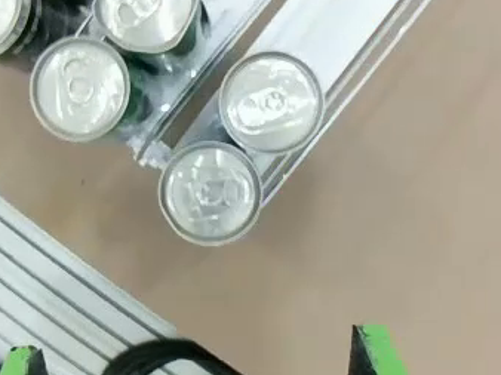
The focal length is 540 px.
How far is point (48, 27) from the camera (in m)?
0.283
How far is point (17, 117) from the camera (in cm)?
39.6
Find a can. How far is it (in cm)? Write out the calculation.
Location: (209, 187)
Endpoints: (159, 194), (261, 194)
Size in pixels = 261 - 159 = 102 px
True size ~ 5.0 cm
Distance = focal length * true size / size in pixels = 540 * 5.0 / 102 = 26.5 cm
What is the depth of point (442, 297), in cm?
42.1
